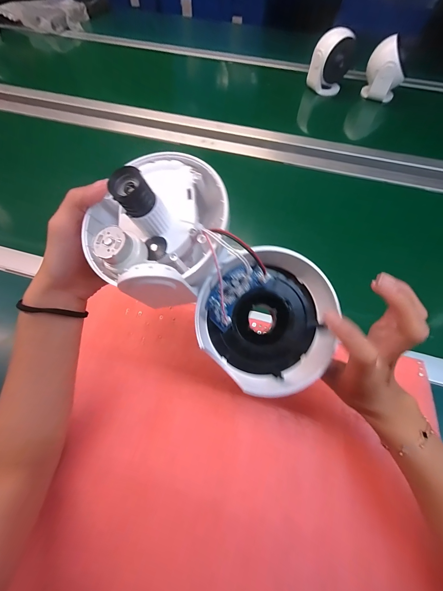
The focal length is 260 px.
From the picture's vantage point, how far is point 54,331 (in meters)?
0.244

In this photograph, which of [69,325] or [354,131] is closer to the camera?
[69,325]

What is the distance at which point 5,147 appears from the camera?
3.380ft

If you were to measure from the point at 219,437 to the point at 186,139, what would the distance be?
0.641 m

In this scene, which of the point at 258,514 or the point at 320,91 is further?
the point at 320,91

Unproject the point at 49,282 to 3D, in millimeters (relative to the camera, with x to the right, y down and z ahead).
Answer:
(-150, -11, 222)

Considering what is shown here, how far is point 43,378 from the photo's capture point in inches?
9.63

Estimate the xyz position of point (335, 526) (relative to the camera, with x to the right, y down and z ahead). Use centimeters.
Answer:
(12.3, 24.9, 27.6)

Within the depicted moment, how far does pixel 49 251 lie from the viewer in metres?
0.211

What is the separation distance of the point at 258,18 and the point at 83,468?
2714mm

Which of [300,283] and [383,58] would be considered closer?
[300,283]

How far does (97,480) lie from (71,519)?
1.42 inches

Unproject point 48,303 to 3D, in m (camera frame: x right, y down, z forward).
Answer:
(-0.155, 0.007, 0.229)

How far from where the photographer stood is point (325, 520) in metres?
0.279

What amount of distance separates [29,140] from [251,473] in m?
1.467

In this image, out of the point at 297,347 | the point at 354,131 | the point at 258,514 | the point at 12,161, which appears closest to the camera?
the point at 297,347

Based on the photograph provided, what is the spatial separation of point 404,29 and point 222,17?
3.933ft

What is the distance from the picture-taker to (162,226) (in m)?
0.194

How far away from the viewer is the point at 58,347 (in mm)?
249

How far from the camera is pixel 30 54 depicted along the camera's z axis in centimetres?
105.6

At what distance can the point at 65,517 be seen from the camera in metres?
0.260

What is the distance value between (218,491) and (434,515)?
0.208 metres

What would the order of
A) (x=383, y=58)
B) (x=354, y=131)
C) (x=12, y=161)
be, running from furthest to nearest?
(x=12, y=161)
(x=354, y=131)
(x=383, y=58)
